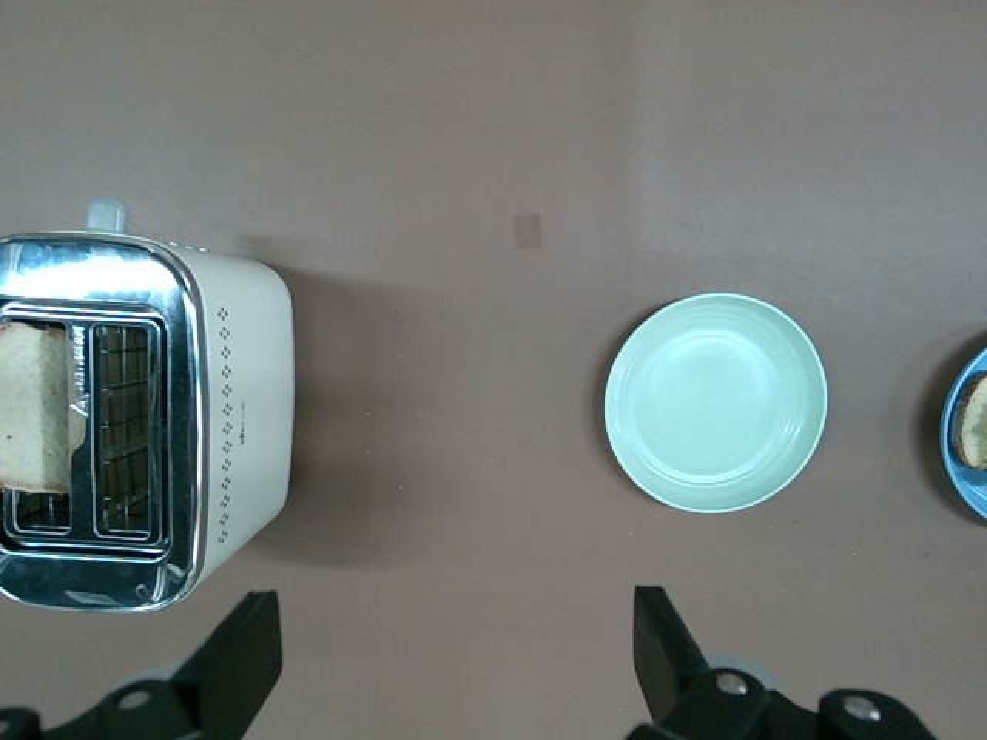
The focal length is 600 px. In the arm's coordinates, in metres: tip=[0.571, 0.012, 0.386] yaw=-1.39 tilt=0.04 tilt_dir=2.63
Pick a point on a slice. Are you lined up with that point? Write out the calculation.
Slice: pixel (33, 353)
Spot straight below the gripper: (499, 392)
Error right in the picture ≈ -0.282 m
Error up in the picture ≈ 0.058 m
Picture right, in the arm's axes = (cos(yaw), sin(yaw)) = (cos(-1.39), sin(-1.39)) = (0.180, -0.984)
Picture up, in the arm's axes = (-sin(yaw), cos(yaw)) = (0.984, 0.180)
Move = error right × picture right + error up × picture up = -0.282 × (0.180, -0.984) + 0.058 × (0.984, 0.180) = (0.006, 0.288) m
Target = tip + move = (0.571, 0.012) + (0.006, 0.288) = (0.577, 0.300) m
Distance to move = √(0.006² + 0.288²) = 0.288 m
Lined up (within 0.02 m)? 0.288 ≥ 0.02, so no
